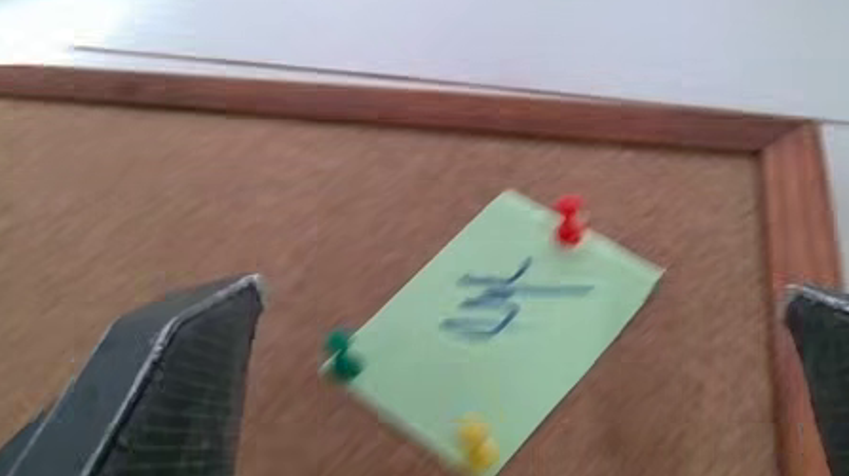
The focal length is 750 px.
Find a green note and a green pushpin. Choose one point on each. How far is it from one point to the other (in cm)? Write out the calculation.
Green note: at (508, 317), depth ≈ 19.5 cm
Green pushpin: at (344, 365), depth ≈ 18.7 cm
Gap in the image plane ≈ 4.3 cm
Depth gap = 19.5 - 18.7 = 0.8 cm
Straight-line distance = sqrt(gap in the image plane^2 + depth gap^2) = sqrt(4.3^2 + 0.8^2) = 4.4 cm
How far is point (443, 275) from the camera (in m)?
0.20
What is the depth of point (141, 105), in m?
0.27
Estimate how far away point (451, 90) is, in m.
0.27
